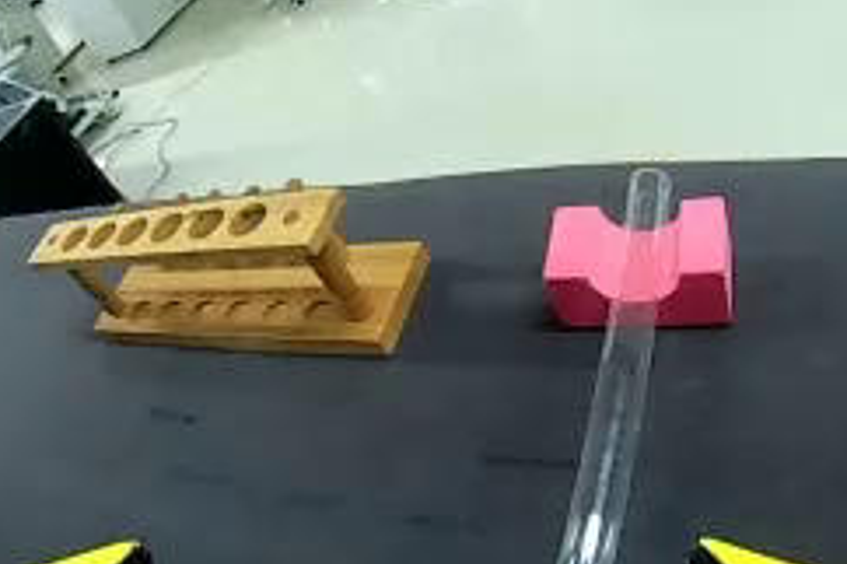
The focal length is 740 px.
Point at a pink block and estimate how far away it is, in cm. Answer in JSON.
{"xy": [582, 267], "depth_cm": 31.4}
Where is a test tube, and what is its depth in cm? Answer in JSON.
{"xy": [631, 334], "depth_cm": 31.1}
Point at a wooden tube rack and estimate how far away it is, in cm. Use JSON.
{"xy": [218, 299], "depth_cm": 43.9}
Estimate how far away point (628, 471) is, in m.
0.283
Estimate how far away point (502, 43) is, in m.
2.145
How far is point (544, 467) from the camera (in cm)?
29.9
